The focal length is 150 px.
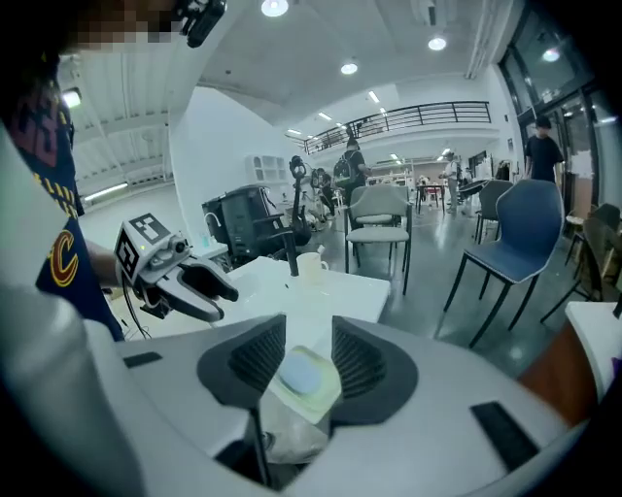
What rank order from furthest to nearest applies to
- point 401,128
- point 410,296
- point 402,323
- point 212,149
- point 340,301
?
point 401,128 → point 212,149 → point 410,296 → point 402,323 → point 340,301

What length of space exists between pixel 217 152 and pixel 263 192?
155.0cm

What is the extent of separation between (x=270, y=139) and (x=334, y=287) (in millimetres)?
4032

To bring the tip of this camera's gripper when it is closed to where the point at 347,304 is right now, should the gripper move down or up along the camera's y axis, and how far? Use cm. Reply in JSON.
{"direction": "down", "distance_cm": 10.6}

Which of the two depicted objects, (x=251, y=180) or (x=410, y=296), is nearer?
(x=410, y=296)

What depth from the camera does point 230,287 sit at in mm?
221

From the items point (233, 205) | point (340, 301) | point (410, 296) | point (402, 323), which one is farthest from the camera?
point (233, 205)

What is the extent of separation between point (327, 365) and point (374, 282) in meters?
0.288

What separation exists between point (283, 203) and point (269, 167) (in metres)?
0.957

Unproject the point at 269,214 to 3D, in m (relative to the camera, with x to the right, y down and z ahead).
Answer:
(-0.548, -0.445, 1.940)

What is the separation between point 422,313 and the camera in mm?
764

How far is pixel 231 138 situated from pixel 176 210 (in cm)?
282.1

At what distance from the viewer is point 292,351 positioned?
10.64 inches

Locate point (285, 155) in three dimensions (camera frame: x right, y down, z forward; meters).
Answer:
(-0.657, -2.441, 3.542)

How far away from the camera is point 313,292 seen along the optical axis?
46.2 centimetres

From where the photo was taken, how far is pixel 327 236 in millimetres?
2710

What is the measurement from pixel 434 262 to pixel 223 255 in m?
2.152

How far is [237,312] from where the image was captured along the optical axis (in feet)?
1.414

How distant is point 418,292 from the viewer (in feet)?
3.072

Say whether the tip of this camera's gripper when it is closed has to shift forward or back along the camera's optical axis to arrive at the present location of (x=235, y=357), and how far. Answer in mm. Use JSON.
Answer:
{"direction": "back", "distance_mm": 53}

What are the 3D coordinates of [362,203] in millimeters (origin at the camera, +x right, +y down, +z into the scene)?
(465, -385, 1234)

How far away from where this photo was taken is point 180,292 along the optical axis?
0.150 metres

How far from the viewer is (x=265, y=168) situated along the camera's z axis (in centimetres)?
300.2

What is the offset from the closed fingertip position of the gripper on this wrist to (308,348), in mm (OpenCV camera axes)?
(5, 163, 165)

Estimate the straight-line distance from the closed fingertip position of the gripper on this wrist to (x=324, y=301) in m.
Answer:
0.329

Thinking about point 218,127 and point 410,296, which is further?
point 218,127

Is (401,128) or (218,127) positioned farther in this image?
(401,128)
